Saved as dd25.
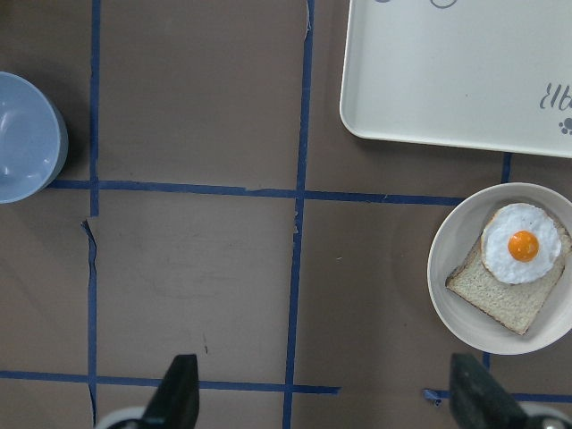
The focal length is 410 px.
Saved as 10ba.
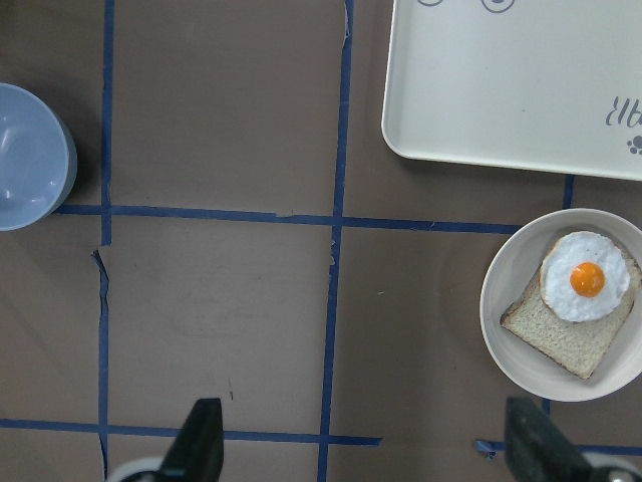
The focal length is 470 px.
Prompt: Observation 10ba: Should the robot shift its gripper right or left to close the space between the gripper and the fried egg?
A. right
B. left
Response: A

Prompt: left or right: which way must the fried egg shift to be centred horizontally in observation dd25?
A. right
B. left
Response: B

